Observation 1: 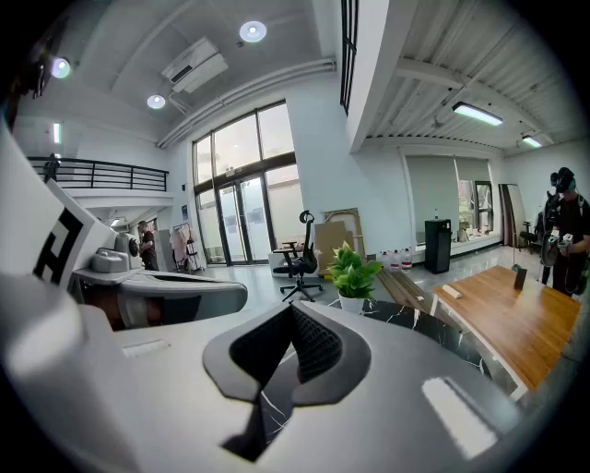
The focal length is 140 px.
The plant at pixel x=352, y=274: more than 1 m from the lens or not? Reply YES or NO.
NO

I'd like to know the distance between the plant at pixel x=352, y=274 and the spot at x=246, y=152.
4.04 m

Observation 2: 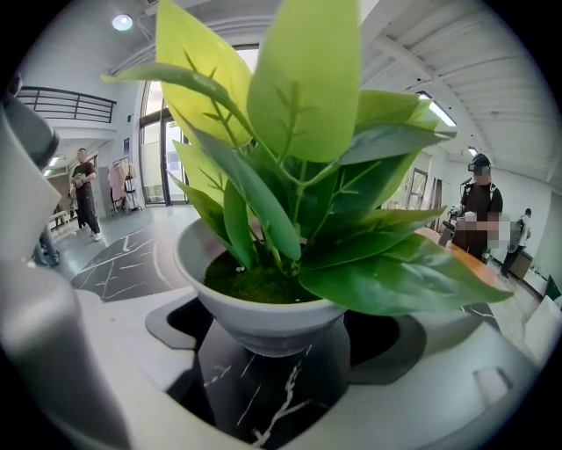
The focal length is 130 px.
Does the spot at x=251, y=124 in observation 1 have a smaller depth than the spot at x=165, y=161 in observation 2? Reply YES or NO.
NO

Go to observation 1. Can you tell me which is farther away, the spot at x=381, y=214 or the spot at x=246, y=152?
the spot at x=246, y=152

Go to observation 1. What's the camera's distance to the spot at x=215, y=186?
3.73 m

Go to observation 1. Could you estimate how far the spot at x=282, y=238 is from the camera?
3.48 m

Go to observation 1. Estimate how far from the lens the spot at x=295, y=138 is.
2.78 m

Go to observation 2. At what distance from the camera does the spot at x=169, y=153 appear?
2.66 m

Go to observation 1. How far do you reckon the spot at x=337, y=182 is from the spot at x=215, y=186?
3.45 m

